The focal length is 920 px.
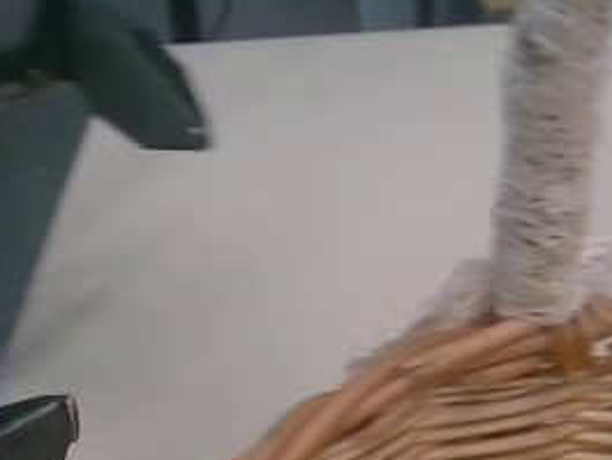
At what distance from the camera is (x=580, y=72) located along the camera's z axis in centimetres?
15.6

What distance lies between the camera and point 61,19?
0.234 meters

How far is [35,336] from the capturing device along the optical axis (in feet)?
1.201

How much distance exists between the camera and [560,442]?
211 mm

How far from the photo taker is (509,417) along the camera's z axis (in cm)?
20.8

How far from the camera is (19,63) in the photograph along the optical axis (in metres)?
0.228

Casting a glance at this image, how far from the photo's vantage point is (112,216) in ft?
1.428

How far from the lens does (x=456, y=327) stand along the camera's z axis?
20.0 cm

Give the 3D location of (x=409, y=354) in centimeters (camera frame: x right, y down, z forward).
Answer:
(2.2, 2.7, 19.4)

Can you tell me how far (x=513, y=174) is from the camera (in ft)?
0.568

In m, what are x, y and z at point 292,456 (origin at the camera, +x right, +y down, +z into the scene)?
(-0.003, 0.045, 0.177)
